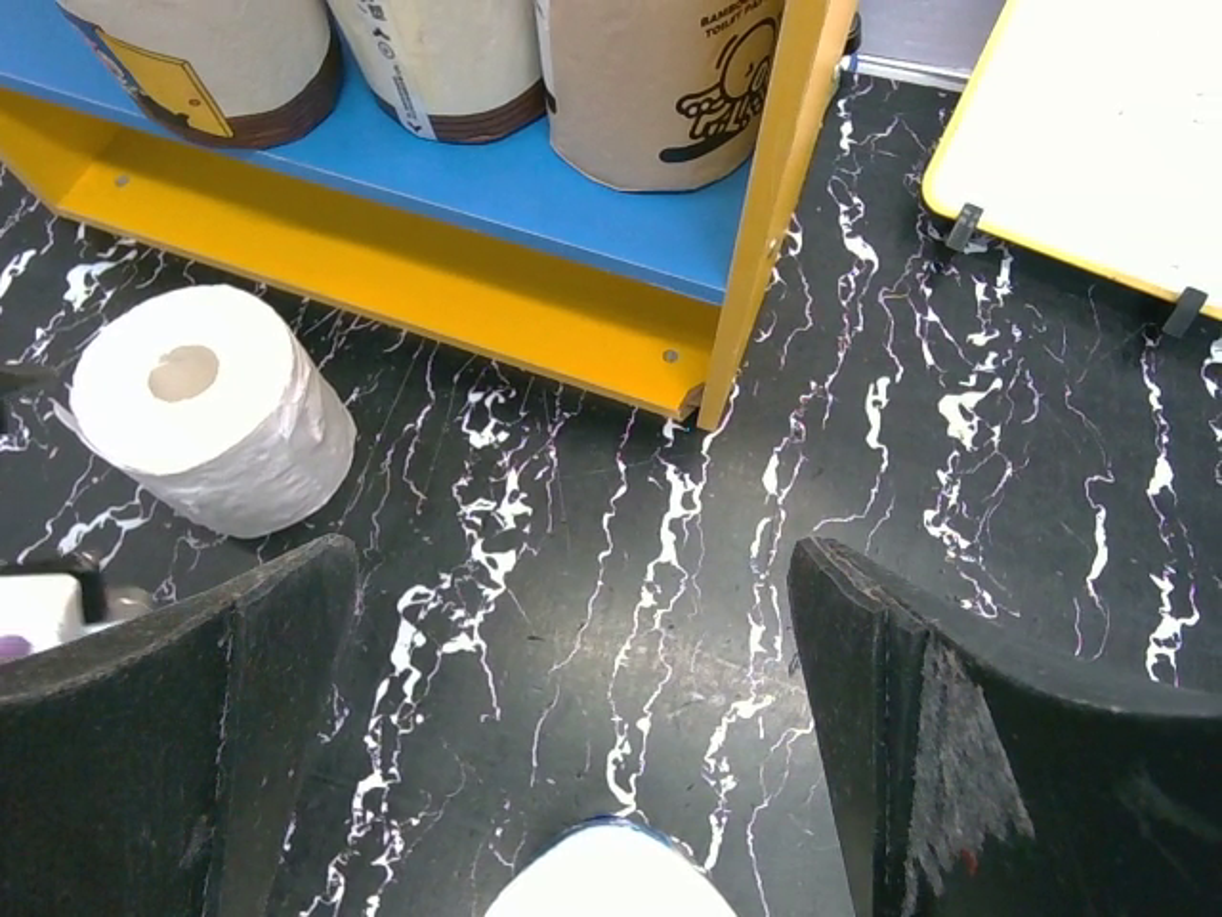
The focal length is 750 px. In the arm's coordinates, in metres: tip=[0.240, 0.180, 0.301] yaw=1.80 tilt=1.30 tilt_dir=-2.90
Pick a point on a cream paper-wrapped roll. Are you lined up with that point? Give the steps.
Cream paper-wrapped roll: at (231, 71)
Going straight down, the gripper lands at: (617, 709)
Gap right in the picture ~ -0.158 m
Gap up in the picture ~ 0.244 m
Picture right, in the arm's axes = (cos(yaw), sin(yaw)) = (cos(1.80), sin(1.80)) = (-0.227, 0.974)
Picture up, in the arm's axes = (-sin(yaw), cos(yaw)) = (-0.974, -0.227)
Move = gap right * picture right + gap up * picture up = -0.158 * (-0.227, 0.974) + 0.244 * (-0.974, -0.227) = (-0.202, -0.209) m
New position = tip + move = (0.240, 0.180) + (-0.202, -0.209) = (0.038, -0.029) m
Length of the move = sqrt((-0.202)**2 + (-0.209)**2) = 0.291 m
Lined up (within 0.02 m)? 0.291 >= 0.02, so no
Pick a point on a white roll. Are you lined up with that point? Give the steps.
White roll: at (197, 396)
Going straight down, the gripper lands at: (617, 709)
Gap right in the picture ~ -0.205 m
Gap up in the picture ~ 0.141 m
Picture right, in the arm's axes = (cos(yaw), sin(yaw)) = (cos(1.80), sin(1.80)) = (-0.227, 0.974)
Picture up, in the arm's axes = (-sin(yaw), cos(yaw)) = (-0.974, -0.227)
Move = gap right * picture right + gap up * picture up = -0.205 * (-0.227, 0.974) + 0.141 * (-0.974, -0.227) = (-0.091, -0.232) m
New position = tip + move = (0.240, 0.180) + (-0.091, -0.232) = (0.149, -0.052) m
Length of the move = sqrt((-0.091)**2 + (-0.232)**2) = 0.249 m
Lined up (within 0.02 m)? 0.249 >= 0.02, so no
